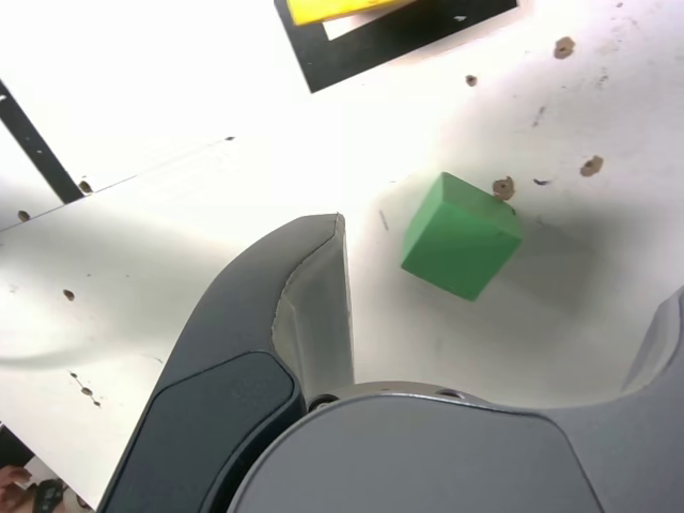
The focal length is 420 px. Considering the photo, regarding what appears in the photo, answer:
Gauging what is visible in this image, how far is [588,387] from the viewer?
261 millimetres

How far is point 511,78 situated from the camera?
0.185 metres

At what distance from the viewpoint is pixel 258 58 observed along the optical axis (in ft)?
0.667

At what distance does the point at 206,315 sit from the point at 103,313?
0.951 feet

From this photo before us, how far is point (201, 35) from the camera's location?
203mm

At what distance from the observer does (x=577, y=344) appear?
0.247 meters

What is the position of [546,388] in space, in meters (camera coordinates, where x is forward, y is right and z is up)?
(0.269, 0.135, -0.085)

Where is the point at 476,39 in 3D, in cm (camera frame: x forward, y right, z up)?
(18.0, 6.0, 9.5)

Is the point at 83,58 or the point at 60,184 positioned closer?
the point at 83,58

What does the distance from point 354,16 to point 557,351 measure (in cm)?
21.9

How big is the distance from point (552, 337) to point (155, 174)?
0.257 meters

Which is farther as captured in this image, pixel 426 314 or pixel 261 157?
pixel 426 314

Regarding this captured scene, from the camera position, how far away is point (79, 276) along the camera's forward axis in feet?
1.011

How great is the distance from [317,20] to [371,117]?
0.089m

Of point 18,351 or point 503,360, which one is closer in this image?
point 503,360

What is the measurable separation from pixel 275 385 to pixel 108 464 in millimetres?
497

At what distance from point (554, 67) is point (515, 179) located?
52 millimetres

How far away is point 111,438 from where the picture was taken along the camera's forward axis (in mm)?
421

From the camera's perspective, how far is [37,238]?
29.8cm

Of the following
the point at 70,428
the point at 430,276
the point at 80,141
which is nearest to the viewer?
the point at 430,276

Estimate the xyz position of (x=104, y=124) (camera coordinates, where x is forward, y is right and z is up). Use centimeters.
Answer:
(23.9, -13.6, 7.7)

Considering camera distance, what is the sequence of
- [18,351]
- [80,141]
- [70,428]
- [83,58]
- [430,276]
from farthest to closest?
[70,428]
[18,351]
[80,141]
[83,58]
[430,276]

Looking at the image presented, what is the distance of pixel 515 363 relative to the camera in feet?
0.867
